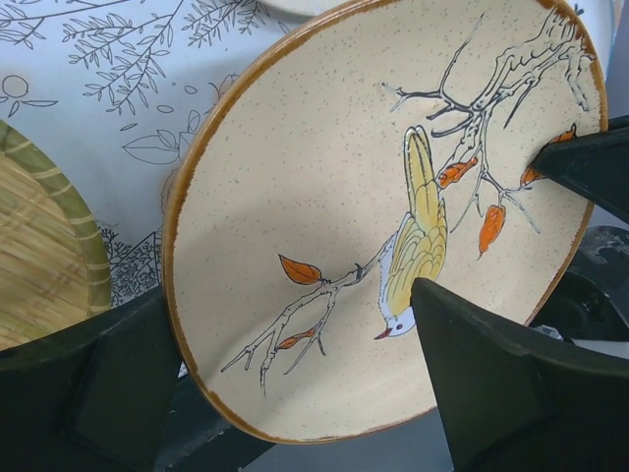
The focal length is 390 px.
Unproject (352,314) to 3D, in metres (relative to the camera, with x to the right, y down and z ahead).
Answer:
(0.021, 0.034, 0.175)

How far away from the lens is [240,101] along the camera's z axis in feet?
0.344

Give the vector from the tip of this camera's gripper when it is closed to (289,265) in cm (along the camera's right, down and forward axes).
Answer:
(-0.5, -0.8, -0.3)

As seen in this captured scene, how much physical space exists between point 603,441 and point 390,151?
0.352 ft

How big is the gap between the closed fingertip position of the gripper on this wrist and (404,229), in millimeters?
50

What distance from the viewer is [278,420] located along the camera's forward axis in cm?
16.9

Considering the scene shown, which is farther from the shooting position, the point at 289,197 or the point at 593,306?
the point at 593,306

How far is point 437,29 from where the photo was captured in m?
0.123

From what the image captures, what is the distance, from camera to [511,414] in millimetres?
79

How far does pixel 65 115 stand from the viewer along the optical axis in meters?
0.160

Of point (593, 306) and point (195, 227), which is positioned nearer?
point (195, 227)

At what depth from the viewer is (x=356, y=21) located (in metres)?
0.109

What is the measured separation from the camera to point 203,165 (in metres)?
0.108

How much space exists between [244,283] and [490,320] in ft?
0.263

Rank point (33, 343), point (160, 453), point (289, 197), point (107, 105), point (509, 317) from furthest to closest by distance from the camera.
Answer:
point (160, 453), point (509, 317), point (107, 105), point (289, 197), point (33, 343)

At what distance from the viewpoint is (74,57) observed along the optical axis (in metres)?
0.154

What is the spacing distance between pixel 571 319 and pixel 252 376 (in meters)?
0.264

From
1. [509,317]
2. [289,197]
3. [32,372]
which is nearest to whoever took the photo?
[32,372]

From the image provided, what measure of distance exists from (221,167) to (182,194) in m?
0.014

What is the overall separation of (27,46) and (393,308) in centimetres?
18.6

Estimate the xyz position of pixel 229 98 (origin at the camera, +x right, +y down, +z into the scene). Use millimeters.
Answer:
(-21, -38, 103)

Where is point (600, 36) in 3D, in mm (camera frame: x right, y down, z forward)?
(278, -192, 361)

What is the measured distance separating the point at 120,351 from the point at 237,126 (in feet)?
0.216

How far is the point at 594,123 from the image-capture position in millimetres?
169

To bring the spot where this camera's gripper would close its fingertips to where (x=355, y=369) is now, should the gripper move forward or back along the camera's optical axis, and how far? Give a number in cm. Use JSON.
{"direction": "forward", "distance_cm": 4.0}

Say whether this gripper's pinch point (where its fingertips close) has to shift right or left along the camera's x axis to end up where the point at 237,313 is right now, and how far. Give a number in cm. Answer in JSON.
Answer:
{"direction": "left", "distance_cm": 2.4}

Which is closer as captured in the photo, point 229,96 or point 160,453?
point 229,96
